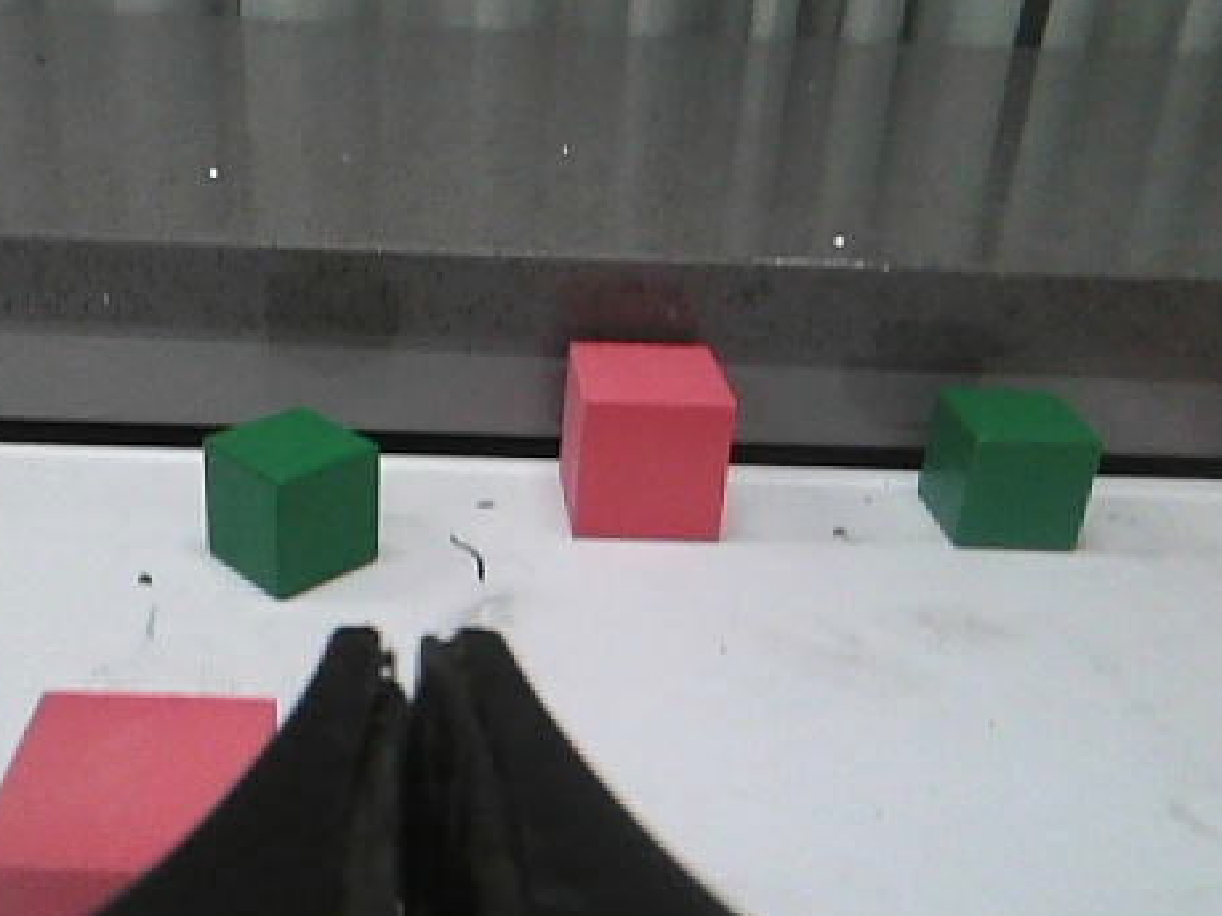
Query: Would cropping away the left half of the photo leave the green cube at (x=288, y=477) in it?
Result: no
Query: Does nudging the green cube at (x=288, y=477) toward the left edge of the picture mean closing in on the pink cube at (x=650, y=406) sideways?
Result: no
